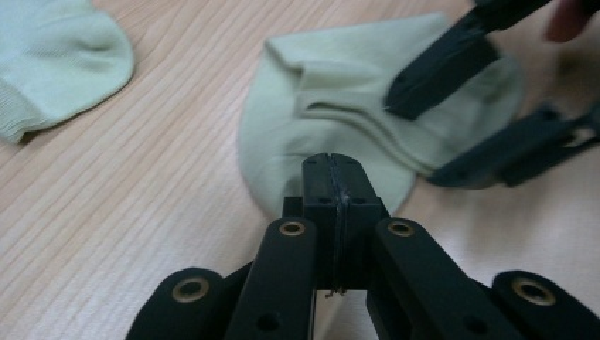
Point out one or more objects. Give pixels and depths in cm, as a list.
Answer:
- pale green knitted sock (340, 106): 10.8 cm

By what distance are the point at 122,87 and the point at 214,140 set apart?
5.6 centimetres

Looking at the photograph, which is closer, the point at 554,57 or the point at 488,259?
the point at 488,259

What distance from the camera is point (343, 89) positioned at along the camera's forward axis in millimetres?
120

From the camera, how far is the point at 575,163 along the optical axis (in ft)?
0.408

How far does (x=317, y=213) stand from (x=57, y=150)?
0.394ft

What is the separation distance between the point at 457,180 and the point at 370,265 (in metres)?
0.047

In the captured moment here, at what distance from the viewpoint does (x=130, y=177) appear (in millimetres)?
122

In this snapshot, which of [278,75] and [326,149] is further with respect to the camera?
[278,75]

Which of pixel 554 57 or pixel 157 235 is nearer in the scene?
pixel 157 235

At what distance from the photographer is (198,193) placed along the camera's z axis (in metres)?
0.119

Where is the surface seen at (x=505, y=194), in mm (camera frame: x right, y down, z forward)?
(80, 9, 118)

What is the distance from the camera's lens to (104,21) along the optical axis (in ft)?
0.464

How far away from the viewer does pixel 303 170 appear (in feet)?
0.292

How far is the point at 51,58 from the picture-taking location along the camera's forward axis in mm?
142

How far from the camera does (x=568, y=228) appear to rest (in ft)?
0.367

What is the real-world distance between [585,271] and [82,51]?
0.223 m

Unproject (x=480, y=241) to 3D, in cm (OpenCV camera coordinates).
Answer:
(6.5, 2.6, 11.0)
